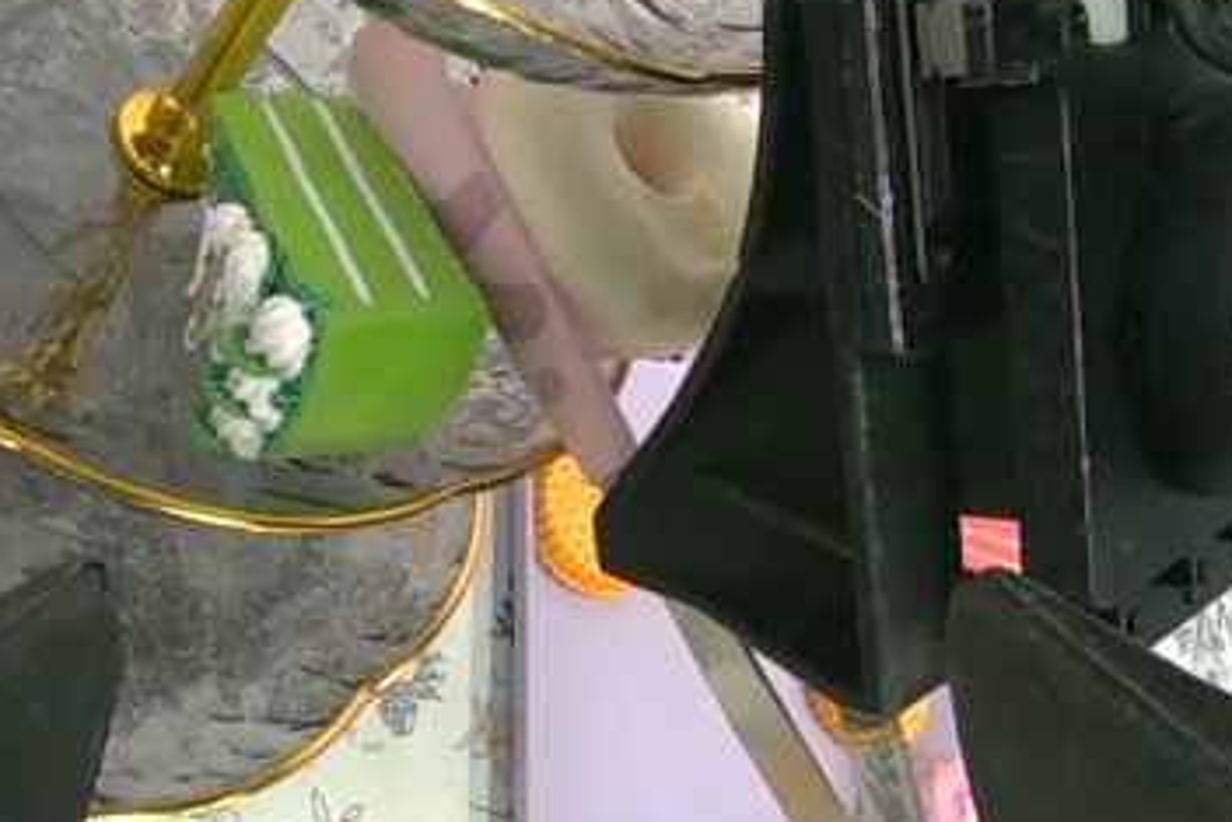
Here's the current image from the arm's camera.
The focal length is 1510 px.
Is the width of the green cake above 0.029 m? Return a boolean.
True
Tell me the distance from the viewpoint to the green cake. Report lengths in m.
Looks like 0.248 m.
